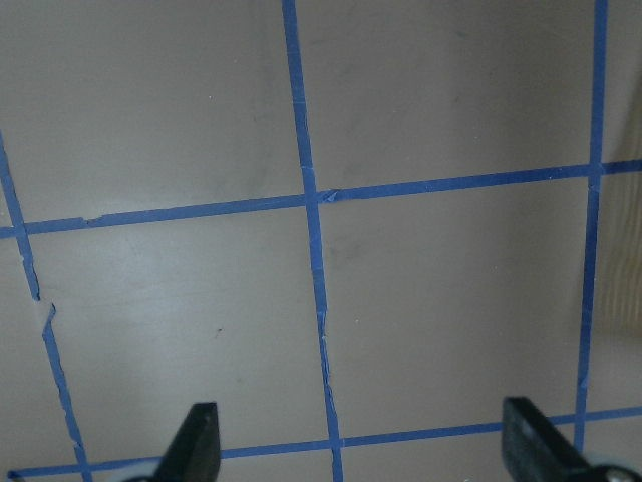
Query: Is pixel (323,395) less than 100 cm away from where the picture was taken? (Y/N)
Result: Y
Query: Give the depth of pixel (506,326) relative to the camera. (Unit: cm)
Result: 42.6
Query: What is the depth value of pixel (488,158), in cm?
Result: 38.5
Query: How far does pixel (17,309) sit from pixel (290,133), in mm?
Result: 286
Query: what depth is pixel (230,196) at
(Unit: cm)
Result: 38.8
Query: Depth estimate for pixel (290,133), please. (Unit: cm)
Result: 37.5
